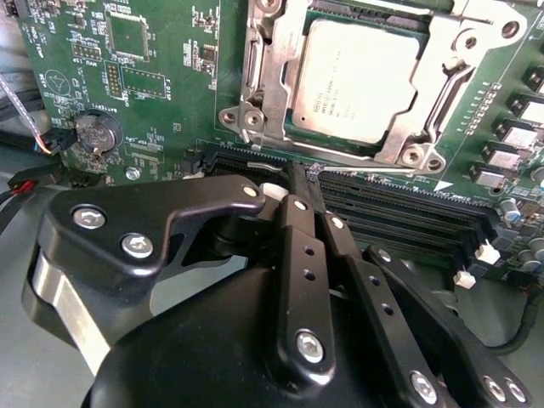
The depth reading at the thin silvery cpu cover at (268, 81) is 13.2 centimeters.
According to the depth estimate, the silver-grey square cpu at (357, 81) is 12.5 centimeters from the camera.
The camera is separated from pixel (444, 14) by 11.0 centimeters.
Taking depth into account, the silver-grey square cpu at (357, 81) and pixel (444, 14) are 3.4 centimeters apart.
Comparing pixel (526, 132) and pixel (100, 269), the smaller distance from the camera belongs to pixel (100, 269).
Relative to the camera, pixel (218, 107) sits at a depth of 15.1 centimeters.
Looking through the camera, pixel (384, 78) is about 12.3 centimeters away.
